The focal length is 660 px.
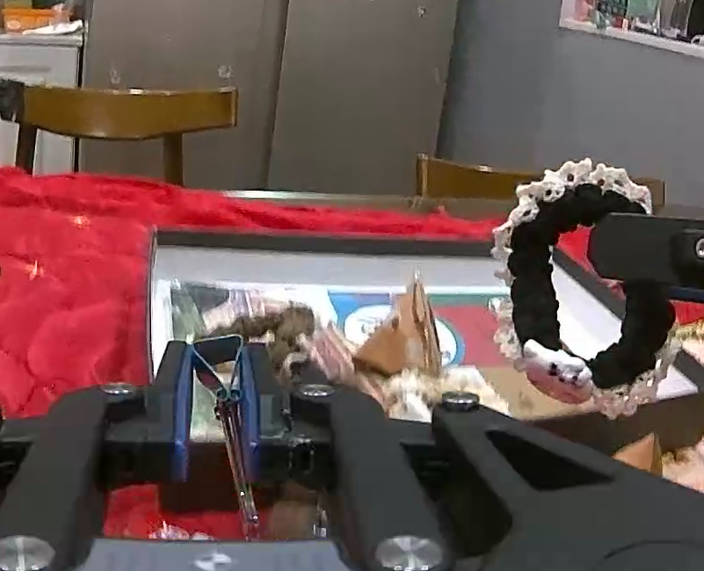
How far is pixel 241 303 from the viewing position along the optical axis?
1.367 feet

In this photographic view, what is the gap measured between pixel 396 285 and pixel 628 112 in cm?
97.3

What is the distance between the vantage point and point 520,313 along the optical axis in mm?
192

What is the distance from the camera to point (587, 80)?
132.0cm

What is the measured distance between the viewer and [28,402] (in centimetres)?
29.5

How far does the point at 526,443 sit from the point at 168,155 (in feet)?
3.981

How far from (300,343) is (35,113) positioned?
0.970 m

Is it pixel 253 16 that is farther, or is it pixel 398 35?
pixel 398 35

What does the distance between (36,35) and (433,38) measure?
1087 mm

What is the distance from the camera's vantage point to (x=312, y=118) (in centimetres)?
156.1

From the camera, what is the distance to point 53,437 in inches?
3.19

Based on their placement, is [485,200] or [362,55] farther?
[362,55]

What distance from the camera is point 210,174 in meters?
1.522

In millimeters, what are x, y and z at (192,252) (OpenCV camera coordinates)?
(-106, -22, 431)

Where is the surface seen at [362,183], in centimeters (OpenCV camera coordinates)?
(2.9, -26.2, 169.0)

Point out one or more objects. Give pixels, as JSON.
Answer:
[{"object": "shallow black-rimmed box", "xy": [690, 387]}, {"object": "thin metal hair clip", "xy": [234, 426]}]

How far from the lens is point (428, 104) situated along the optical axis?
66.15 inches

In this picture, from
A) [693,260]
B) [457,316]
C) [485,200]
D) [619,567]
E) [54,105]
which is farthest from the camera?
[54,105]
